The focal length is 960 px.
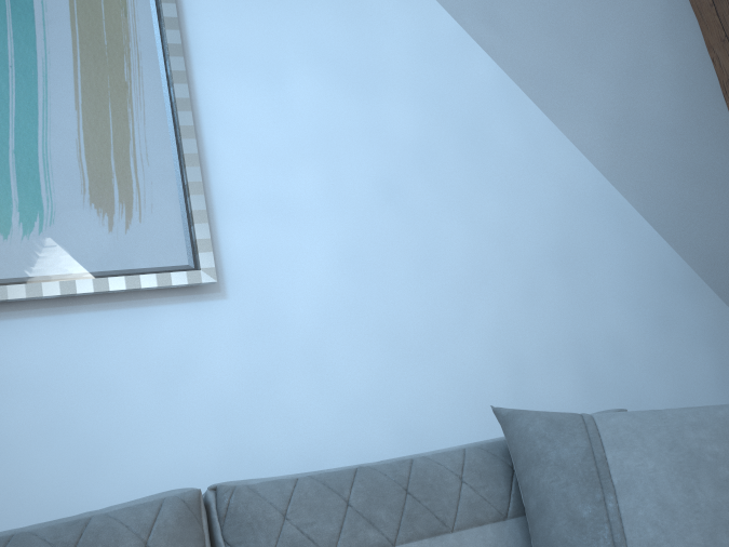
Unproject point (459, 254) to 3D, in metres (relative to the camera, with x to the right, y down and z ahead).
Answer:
(0.26, -0.05, 2.66)

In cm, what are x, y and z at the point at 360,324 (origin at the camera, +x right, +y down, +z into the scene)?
(-1, 13, 248)

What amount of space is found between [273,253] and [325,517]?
36.1 inches

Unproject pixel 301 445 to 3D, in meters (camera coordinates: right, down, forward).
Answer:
(-0.15, 0.42, 2.34)

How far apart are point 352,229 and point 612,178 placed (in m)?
0.91

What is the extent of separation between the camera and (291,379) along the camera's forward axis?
2368 mm

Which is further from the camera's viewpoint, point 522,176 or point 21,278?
point 522,176

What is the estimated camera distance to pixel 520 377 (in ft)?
8.70

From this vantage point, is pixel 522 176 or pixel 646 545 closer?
pixel 646 545

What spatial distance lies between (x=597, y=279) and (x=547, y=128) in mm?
484

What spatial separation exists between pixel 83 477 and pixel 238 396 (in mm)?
395

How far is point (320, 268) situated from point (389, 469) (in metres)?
0.82

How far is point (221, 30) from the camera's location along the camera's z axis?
8.25ft

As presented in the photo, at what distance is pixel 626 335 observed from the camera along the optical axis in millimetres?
2843

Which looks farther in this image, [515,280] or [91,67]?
[515,280]

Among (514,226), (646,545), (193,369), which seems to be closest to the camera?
(646,545)

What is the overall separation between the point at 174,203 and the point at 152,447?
0.58 meters

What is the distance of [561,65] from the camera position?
2.73 metres

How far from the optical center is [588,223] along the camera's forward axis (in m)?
2.88

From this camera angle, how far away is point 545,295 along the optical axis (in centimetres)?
275

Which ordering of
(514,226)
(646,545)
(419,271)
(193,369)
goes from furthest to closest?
(514,226) > (419,271) > (193,369) > (646,545)

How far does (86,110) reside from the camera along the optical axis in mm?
2277

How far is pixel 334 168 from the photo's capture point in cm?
256
